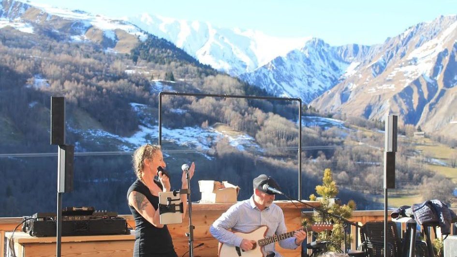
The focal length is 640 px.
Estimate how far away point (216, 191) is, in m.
5.488
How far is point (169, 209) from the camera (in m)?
3.648
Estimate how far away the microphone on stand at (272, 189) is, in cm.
469.5
